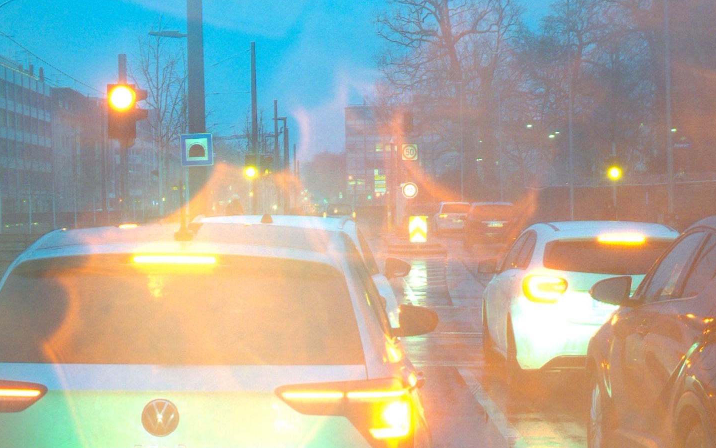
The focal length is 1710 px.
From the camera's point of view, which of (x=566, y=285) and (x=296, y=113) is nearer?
(x=566, y=285)

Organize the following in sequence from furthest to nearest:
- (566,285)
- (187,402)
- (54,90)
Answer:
(54,90)
(566,285)
(187,402)

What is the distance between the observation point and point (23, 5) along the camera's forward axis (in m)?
14.3

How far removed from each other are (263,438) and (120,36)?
27.0 metres

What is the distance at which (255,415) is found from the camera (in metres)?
5.14

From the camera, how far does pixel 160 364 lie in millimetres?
5182

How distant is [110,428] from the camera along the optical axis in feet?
16.9

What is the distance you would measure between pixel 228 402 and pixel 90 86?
88.3ft

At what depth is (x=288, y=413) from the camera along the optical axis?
5.16 meters

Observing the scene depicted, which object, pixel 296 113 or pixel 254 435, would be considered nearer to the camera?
pixel 254 435

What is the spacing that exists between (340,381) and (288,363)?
0.17 meters

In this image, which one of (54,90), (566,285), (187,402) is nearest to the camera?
(187,402)

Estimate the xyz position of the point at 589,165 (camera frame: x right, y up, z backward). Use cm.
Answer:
(186, 47, -1377)

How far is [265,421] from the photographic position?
5.15 m

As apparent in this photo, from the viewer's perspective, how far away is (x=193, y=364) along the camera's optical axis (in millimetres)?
5173

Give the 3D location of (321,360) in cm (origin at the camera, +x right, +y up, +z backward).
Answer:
(-11, -41, -526)

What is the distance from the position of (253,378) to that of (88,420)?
0.52 m

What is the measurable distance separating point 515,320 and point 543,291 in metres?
0.33

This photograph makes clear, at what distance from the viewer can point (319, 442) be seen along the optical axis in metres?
5.17

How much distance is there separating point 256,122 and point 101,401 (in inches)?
1055

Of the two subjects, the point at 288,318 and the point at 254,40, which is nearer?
the point at 288,318

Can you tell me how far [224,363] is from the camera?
5.19 metres

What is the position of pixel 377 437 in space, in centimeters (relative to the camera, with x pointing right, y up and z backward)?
(6, -65, -521)
